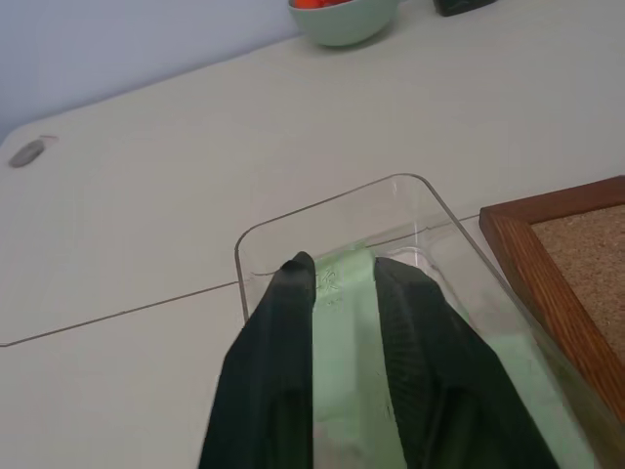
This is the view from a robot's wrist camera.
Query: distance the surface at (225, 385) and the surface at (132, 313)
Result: Around 8.9 in.
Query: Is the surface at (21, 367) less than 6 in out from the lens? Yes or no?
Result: No.
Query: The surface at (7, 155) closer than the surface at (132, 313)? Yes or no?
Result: No.
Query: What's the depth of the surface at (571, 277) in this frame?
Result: Around 7.2 in.
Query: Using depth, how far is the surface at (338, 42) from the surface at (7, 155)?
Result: Around 19.4 in.
